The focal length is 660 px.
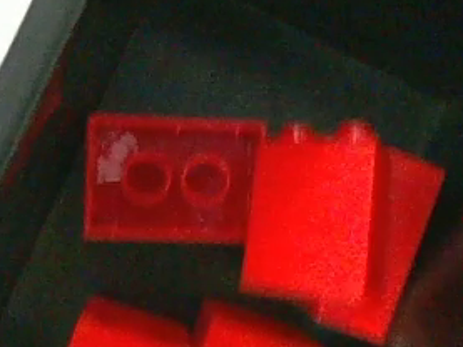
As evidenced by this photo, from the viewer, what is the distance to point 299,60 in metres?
0.20

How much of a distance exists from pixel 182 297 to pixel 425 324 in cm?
7.3

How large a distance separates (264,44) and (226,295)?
3.08 inches

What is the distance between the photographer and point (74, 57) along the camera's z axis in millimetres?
131

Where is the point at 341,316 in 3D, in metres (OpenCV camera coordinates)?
(0.029, 0.037, 0.171)

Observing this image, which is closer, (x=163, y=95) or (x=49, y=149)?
(x=49, y=149)

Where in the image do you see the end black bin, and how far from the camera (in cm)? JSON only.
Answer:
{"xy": [7, 175], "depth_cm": 12.2}

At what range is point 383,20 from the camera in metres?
0.17

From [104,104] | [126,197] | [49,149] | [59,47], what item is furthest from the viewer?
[104,104]

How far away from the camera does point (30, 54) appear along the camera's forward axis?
0.395 feet

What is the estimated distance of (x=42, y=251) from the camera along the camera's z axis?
0.628 feet

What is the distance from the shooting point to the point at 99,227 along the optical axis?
0.569 feet

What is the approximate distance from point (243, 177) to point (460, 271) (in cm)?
6.0

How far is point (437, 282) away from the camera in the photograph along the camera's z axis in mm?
162

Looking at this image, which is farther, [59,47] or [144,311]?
[144,311]

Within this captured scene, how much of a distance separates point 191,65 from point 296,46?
33 mm

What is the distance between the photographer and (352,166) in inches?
6.24

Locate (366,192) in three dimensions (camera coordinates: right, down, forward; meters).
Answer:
(0.032, 0.005, 0.156)
